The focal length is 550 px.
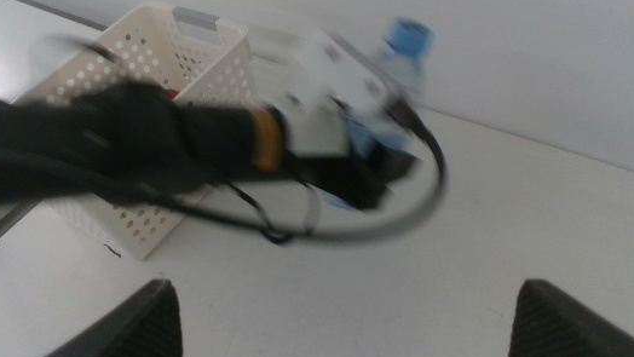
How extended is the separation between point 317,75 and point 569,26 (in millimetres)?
274

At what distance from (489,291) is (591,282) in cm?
8.8

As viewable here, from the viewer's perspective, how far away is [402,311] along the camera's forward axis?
0.50 metres

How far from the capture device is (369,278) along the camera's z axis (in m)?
0.53

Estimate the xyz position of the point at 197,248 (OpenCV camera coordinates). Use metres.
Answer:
(-0.130, 0.076, 0.593)

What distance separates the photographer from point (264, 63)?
0.79 metres

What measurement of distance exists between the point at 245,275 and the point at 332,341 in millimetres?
119

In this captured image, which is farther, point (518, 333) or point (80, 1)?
point (80, 1)

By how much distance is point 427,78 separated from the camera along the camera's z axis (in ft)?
2.10

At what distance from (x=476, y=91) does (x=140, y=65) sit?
419 millimetres

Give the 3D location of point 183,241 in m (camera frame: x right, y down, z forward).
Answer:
(-0.148, 0.070, 0.603)

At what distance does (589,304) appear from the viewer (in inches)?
18.88

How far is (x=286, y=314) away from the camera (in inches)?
20.53

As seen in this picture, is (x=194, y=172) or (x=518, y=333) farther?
(x=194, y=172)

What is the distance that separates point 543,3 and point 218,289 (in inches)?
16.12

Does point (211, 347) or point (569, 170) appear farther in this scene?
point (569, 170)

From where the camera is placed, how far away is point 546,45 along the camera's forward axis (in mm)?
525

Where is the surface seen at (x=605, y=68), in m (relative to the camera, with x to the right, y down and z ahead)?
(0.264, -0.101, 0.506)

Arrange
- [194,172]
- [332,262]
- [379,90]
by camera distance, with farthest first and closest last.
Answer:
1. [332,262]
2. [379,90]
3. [194,172]

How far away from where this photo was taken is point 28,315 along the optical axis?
1.878 feet

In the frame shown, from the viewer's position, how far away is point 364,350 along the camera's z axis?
486 millimetres

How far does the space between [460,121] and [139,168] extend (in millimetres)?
453

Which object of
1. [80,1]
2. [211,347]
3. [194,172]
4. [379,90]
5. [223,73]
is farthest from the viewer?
[80,1]
